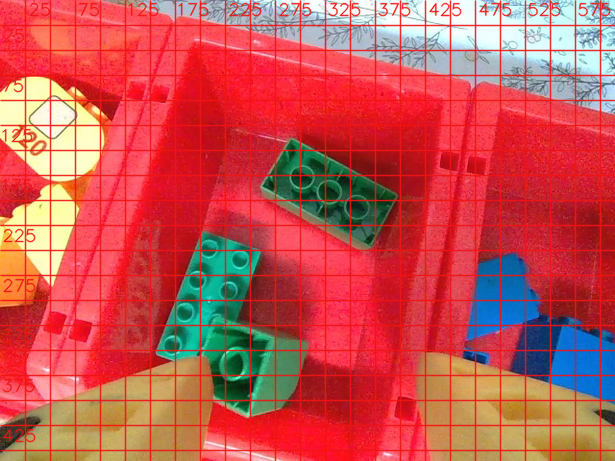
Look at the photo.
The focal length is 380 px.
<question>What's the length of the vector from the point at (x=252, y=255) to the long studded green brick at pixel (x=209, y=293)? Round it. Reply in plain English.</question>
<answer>Roughly 0.03 meters.</answer>
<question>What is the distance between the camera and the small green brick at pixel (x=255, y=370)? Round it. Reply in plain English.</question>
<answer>Maybe 0.16 meters.</answer>
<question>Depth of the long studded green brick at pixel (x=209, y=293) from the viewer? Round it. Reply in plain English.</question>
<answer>The camera is 0.18 meters from the long studded green brick at pixel (x=209, y=293).</answer>
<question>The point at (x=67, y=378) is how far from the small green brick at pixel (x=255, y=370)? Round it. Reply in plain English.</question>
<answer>Straight line: 0.07 meters.</answer>
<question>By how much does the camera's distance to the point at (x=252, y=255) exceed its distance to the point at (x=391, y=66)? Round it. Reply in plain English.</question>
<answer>Depth difference is 0.04 meters.</answer>
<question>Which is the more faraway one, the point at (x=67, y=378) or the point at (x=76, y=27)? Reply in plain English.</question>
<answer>That's the point at (x=76, y=27).</answer>
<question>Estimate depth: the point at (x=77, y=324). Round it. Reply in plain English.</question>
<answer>It's 0.13 meters away.</answer>
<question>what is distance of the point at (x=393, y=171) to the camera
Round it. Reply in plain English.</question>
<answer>Looks like 0.21 meters.</answer>
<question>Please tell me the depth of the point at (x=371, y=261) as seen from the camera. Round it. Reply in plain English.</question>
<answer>The point at (x=371, y=261) sits about 0.21 meters away.</answer>
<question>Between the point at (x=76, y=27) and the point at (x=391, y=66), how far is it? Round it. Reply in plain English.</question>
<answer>The distance is about 0.13 meters.</answer>
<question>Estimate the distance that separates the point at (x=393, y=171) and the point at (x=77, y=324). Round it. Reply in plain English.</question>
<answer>That's roughly 0.16 meters.</answer>
